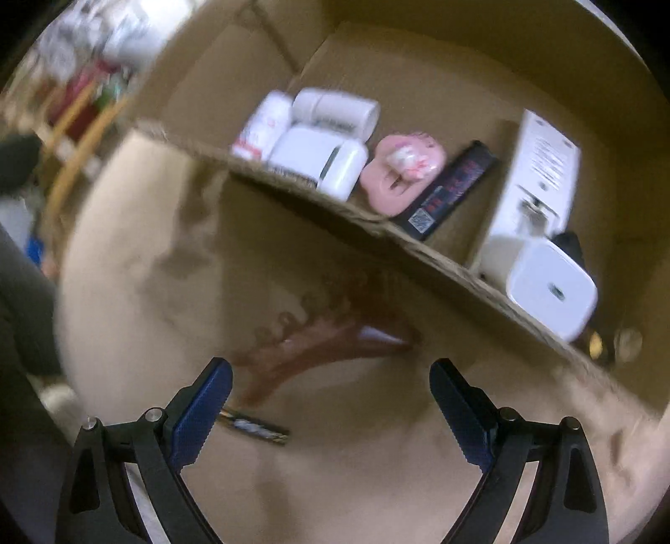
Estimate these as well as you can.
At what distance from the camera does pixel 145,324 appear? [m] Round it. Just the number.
0.13
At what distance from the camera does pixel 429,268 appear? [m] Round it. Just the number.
0.13
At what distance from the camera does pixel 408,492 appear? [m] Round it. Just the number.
0.11
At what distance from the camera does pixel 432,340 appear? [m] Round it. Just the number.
0.12
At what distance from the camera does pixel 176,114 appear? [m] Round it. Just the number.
0.09
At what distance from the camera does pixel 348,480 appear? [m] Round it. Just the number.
0.11
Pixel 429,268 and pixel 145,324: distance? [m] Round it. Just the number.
0.17
